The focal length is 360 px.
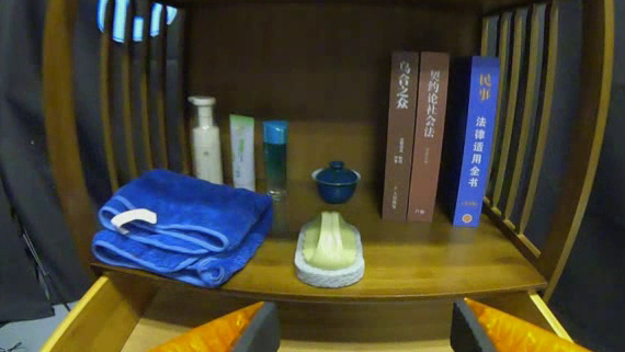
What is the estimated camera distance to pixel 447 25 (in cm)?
54.9

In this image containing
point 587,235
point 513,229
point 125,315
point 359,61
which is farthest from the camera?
point 587,235

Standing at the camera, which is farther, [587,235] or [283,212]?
[587,235]

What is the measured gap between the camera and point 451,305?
1.512ft

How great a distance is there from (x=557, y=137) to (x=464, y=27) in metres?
0.536

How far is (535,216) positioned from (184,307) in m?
0.982

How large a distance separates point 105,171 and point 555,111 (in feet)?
4.606

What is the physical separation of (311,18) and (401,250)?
1.500 ft

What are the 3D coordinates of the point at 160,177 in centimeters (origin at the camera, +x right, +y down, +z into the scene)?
(-20.2, 0.3, 44.7)

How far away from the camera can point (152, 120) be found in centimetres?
52.9

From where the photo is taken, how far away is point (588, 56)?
0.254 m

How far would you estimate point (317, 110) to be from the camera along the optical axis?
62.5 centimetres

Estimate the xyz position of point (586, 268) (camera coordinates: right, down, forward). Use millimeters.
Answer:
(724, 299, 734)

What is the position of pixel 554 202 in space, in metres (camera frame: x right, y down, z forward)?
(0.689, 0.093, 0.863)

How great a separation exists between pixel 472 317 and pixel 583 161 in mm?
266

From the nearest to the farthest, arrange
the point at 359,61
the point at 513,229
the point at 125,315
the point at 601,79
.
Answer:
the point at 601,79, the point at 125,315, the point at 513,229, the point at 359,61

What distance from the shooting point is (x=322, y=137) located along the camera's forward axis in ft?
2.106

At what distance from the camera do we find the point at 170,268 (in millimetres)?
341

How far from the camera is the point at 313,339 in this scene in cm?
41.6

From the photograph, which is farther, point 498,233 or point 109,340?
point 498,233

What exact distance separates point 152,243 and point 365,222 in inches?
11.43

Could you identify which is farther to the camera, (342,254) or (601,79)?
(342,254)

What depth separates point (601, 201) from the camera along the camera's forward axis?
2.274 feet
